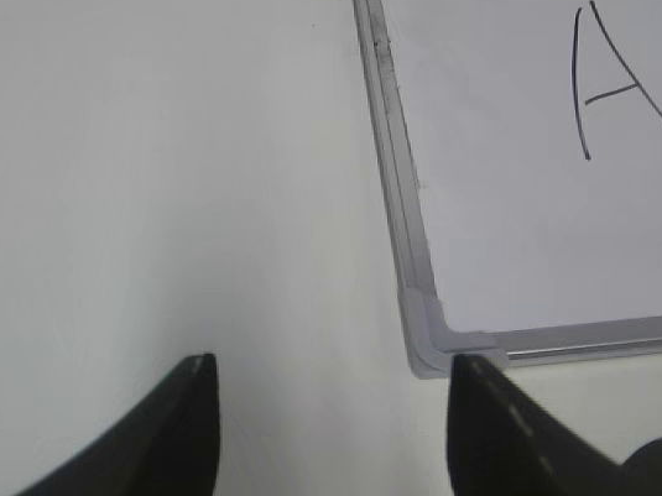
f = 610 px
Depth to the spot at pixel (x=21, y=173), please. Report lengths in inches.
15 in
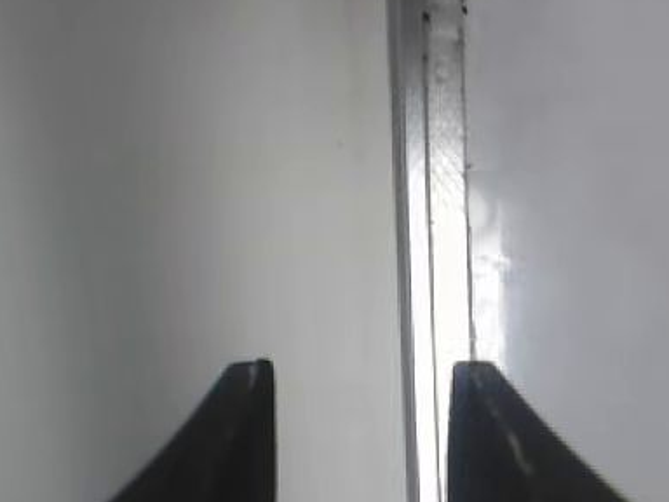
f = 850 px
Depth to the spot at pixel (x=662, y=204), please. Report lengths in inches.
9 in
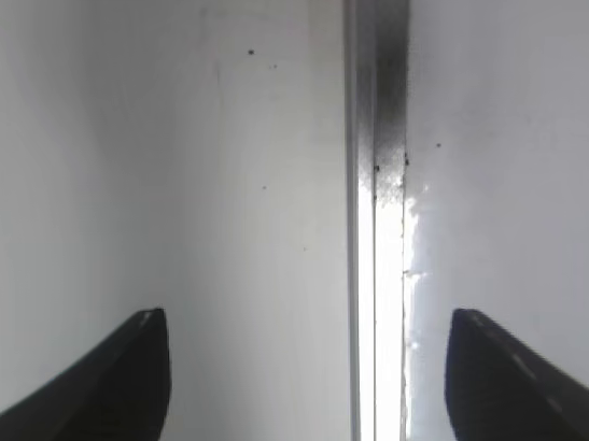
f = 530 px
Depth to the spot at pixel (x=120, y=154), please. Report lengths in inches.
7 in
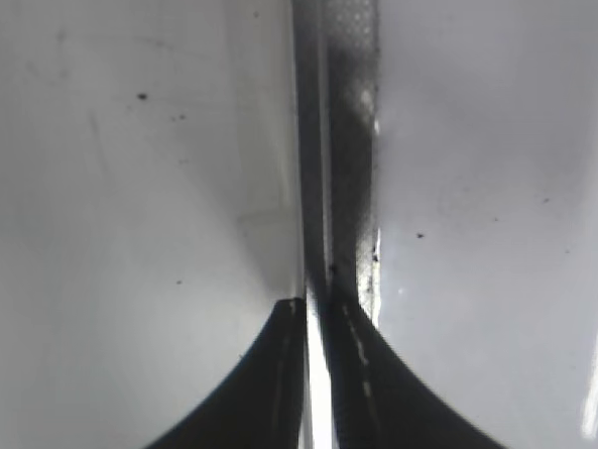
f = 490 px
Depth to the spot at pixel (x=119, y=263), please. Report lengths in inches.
5 in
